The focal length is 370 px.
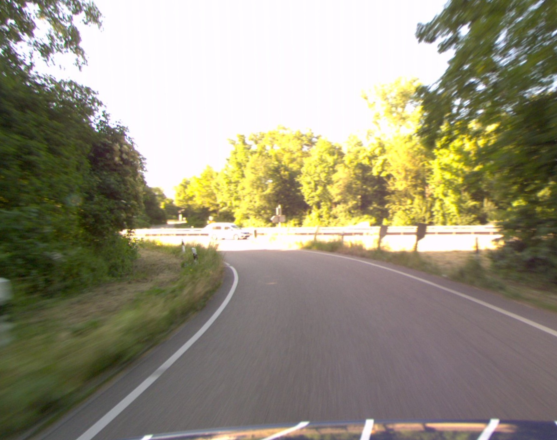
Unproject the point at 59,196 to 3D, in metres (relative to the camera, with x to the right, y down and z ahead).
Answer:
(-6.12, -0.64, 12.99)

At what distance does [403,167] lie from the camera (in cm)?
5928

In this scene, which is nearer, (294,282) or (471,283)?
(471,283)

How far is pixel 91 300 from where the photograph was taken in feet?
37.1

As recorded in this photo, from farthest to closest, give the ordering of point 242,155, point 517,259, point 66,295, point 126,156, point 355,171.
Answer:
point 242,155 → point 355,171 → point 126,156 → point 66,295 → point 517,259

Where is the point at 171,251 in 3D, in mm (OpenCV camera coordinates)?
(-6710, 2229, 27790)

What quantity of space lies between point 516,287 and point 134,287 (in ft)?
39.3

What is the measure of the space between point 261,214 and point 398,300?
238 feet

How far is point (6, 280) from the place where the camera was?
394 inches

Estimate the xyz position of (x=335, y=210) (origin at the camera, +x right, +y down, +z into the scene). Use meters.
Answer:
(11.19, -1.69, 68.47)

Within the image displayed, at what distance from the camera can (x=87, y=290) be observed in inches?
497

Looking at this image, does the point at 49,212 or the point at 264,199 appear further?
the point at 264,199

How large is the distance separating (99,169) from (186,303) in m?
11.0

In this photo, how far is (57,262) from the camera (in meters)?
10.5

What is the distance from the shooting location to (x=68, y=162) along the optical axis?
13.8 m

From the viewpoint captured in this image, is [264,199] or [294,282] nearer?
[294,282]

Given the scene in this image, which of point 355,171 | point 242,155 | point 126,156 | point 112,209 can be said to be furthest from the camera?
point 242,155

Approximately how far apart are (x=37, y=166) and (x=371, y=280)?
927 centimetres

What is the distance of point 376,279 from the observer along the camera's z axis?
420 inches

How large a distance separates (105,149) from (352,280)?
11.5 m

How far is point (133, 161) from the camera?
17.7 meters

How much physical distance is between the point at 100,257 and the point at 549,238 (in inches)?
592

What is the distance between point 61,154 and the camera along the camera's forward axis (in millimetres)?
12896
